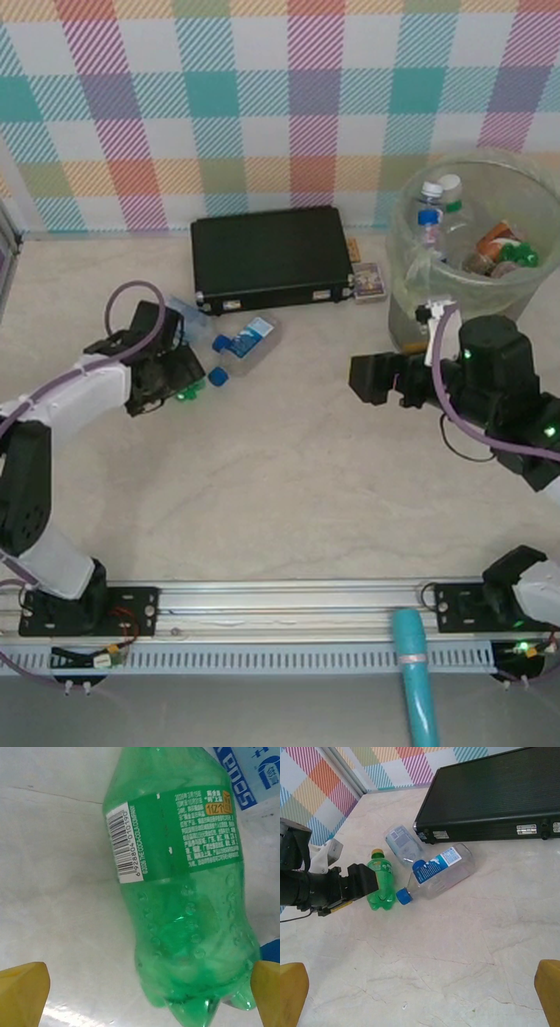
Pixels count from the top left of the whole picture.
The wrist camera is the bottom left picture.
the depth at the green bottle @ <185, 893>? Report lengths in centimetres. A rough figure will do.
Around 9 centimetres
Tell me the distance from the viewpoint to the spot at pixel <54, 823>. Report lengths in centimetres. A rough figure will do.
Around 13 centimetres
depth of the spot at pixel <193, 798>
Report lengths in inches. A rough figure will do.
Around 3 inches
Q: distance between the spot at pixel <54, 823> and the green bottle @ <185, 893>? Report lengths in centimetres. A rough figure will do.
Around 9 centimetres
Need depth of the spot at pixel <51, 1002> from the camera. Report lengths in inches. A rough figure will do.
Around 5 inches
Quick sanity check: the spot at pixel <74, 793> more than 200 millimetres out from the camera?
No
